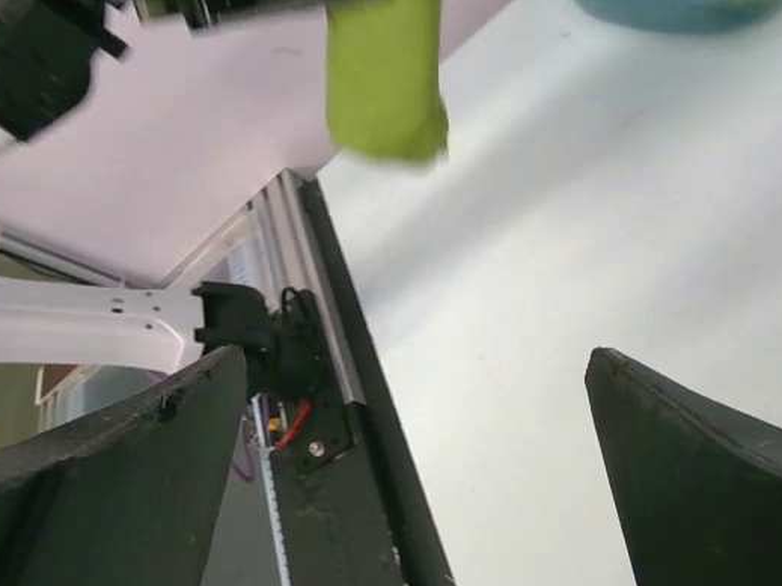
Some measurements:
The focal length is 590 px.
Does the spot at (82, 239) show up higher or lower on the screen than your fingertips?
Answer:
Higher.
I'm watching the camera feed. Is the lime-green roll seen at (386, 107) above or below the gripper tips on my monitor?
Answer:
Above.
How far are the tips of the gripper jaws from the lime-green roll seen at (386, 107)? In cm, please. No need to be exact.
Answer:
Approximately 10 centimetres.
